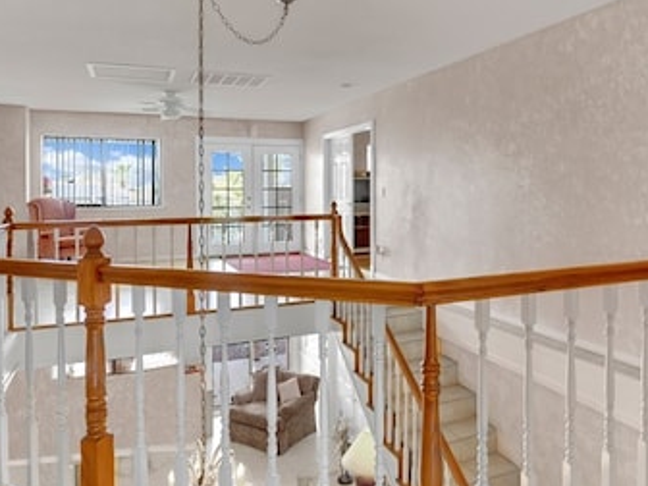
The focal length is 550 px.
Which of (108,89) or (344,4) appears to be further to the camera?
(108,89)

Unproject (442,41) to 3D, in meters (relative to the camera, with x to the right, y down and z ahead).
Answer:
(0.96, -1.64, 4.24)

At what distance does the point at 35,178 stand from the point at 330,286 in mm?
8014

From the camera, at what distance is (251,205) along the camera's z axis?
954 cm

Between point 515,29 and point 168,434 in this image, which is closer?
point 515,29

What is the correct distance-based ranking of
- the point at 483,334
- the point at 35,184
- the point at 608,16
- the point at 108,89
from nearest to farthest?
the point at 483,334 < the point at 608,16 < the point at 108,89 < the point at 35,184

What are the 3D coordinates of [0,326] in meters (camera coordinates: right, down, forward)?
(-1.24, 0.31, 2.19)

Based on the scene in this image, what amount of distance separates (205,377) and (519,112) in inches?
126

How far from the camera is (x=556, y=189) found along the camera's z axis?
384 cm

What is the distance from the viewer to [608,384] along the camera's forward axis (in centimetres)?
180

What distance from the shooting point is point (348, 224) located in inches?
315

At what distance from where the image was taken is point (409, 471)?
4.23 metres

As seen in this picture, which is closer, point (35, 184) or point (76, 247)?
point (76, 247)

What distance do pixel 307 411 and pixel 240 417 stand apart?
0.85 meters

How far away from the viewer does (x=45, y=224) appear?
5.12m

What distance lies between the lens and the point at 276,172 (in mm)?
9606

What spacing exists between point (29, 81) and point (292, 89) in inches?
112

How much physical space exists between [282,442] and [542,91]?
490 centimetres

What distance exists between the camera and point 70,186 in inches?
335

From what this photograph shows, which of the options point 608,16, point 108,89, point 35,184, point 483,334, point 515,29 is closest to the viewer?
point 483,334

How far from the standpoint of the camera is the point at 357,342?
510 centimetres

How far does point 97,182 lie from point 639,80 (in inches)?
304

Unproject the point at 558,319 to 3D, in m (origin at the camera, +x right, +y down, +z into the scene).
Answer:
(1.72, 0.54, 3.99)
